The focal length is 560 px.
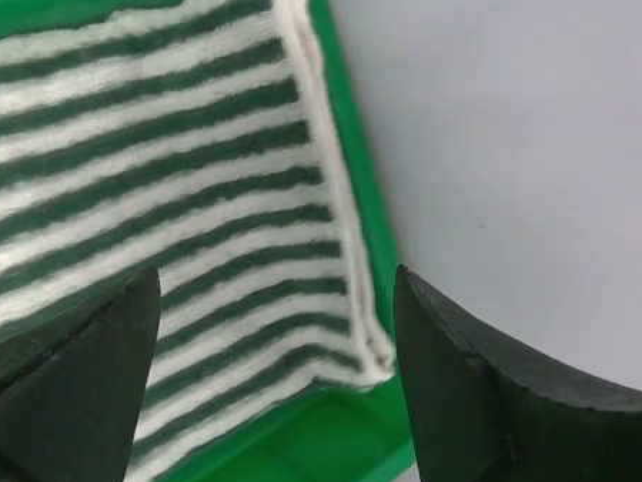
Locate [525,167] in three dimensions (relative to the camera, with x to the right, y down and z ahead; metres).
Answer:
(0.064, -0.023, 0.177)

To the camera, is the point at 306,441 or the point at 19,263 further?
the point at 306,441

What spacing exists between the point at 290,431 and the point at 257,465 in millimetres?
22

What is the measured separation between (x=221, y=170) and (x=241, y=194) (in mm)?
13

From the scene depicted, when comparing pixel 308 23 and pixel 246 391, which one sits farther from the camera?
pixel 246 391

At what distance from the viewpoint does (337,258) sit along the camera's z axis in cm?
22.8

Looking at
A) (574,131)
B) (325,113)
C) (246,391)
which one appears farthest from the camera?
(246,391)

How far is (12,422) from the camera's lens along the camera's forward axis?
0.231 feet

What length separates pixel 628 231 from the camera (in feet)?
0.53

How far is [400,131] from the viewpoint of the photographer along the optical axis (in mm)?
213

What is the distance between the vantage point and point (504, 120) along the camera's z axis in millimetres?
175

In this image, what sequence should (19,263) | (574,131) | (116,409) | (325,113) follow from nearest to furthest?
(116,409)
(574,131)
(19,263)
(325,113)

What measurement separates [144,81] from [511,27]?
0.419 feet

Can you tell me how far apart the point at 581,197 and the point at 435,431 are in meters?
0.10

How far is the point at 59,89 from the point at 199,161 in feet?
0.19

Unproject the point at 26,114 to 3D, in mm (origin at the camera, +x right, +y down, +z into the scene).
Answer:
(-101, -43, 184)

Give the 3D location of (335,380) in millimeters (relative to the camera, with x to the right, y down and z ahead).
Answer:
(6, 60, 246)

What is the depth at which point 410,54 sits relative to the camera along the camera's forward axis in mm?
192

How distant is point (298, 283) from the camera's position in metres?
0.24

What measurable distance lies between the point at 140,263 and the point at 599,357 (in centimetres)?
16.3

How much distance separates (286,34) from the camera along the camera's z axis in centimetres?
20.3

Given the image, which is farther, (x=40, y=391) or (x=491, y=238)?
(x=491, y=238)

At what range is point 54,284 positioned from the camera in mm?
192
